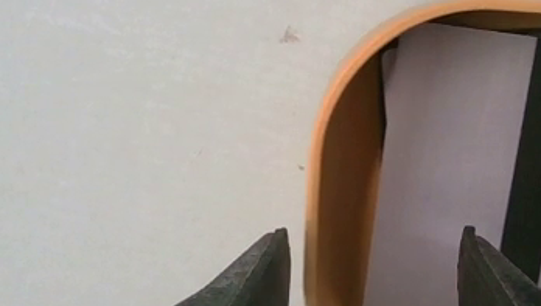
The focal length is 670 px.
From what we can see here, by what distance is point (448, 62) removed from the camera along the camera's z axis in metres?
0.17

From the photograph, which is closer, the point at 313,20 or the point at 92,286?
the point at 313,20

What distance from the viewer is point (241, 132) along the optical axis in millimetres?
190

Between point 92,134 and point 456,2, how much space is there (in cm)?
10.5

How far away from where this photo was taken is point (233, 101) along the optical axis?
7.41 inches

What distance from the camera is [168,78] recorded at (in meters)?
0.19

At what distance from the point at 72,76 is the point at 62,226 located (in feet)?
0.14

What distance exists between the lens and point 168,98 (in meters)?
0.19

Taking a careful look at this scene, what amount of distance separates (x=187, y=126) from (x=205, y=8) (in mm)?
32

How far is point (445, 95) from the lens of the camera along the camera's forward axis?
17.3 centimetres

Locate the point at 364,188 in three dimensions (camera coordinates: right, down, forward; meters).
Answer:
(0.026, 0.010, 0.179)

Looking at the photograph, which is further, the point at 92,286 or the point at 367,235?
the point at 92,286

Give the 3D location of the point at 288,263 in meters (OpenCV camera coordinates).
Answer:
(0.004, 0.024, 0.144)

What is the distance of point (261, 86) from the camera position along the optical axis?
0.613ft

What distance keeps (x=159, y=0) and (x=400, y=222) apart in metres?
0.09

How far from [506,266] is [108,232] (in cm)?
12.2

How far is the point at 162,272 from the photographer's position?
7.91 inches

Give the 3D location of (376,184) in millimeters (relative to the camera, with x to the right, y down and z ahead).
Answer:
(29, 8, 179)

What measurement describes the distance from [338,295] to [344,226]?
0.72 inches

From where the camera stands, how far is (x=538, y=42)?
0.548 ft
